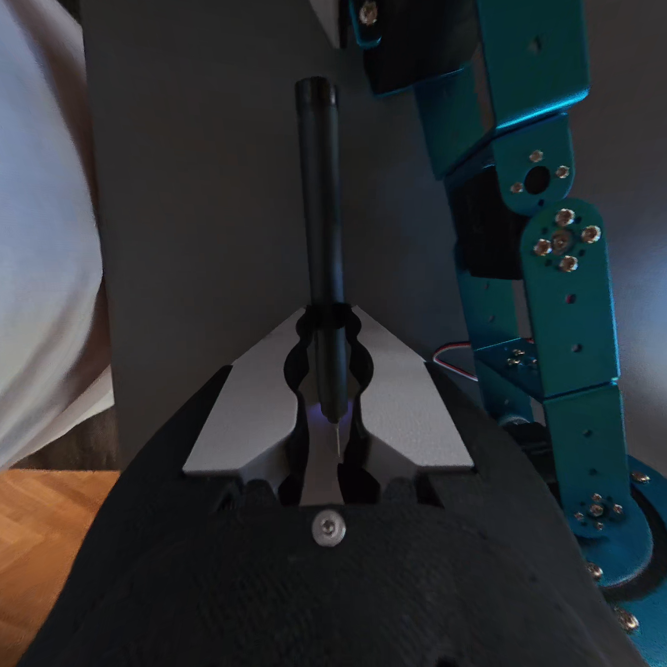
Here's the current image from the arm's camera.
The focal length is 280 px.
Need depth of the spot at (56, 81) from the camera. ~4.2 in
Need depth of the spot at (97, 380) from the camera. ~6.4 in
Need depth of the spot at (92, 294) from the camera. ~5.4 in
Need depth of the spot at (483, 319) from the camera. ~5.5 in
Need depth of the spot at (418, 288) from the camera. ~6.2 in
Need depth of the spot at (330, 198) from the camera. ~4.6 in
